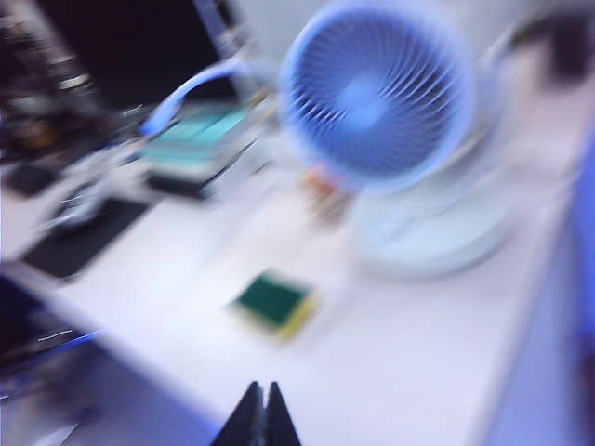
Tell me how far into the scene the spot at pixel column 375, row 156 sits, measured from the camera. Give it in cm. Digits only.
44.3
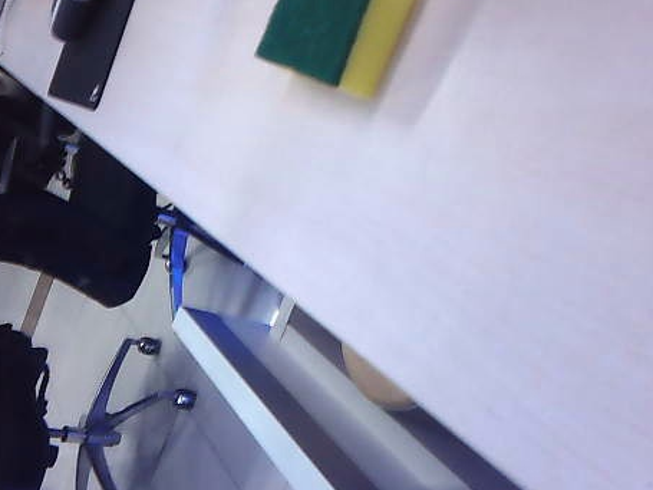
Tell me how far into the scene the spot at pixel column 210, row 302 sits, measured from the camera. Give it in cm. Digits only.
178.8
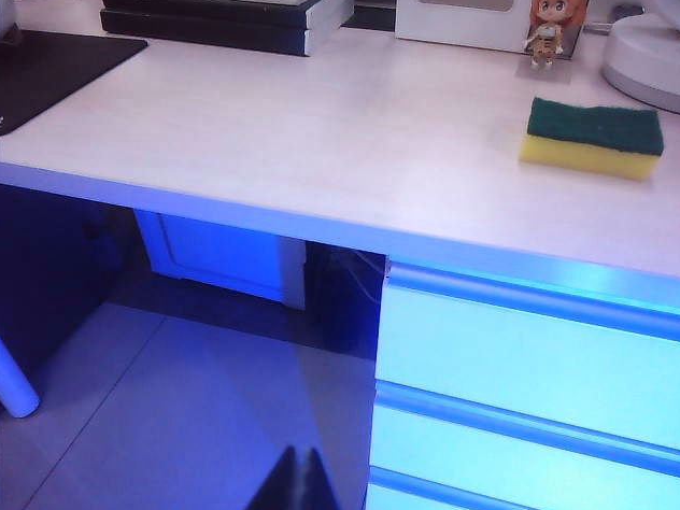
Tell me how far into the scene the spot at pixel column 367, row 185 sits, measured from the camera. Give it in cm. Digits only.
38.5
